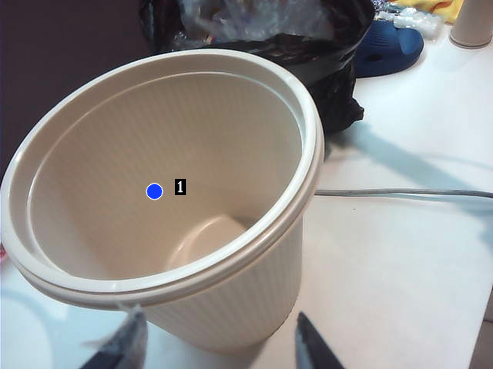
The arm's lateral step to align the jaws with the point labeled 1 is 11.2 cm to the left.
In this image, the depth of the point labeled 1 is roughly 42.1 cm.
